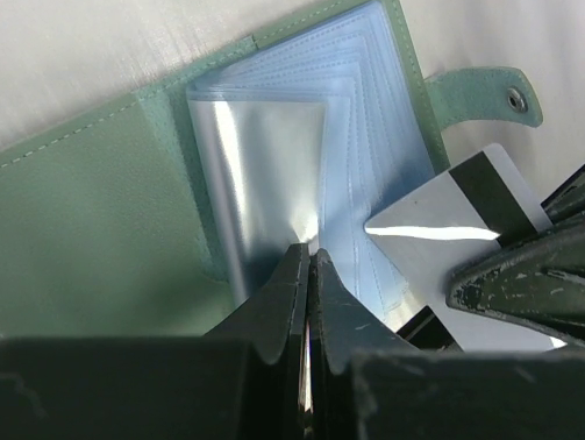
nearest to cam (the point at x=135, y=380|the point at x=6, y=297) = the point at x=135, y=380
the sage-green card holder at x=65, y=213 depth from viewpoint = 12.5 cm
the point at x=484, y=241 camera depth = 15.9 cm
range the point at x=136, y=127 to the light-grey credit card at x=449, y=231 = 10.9 cm
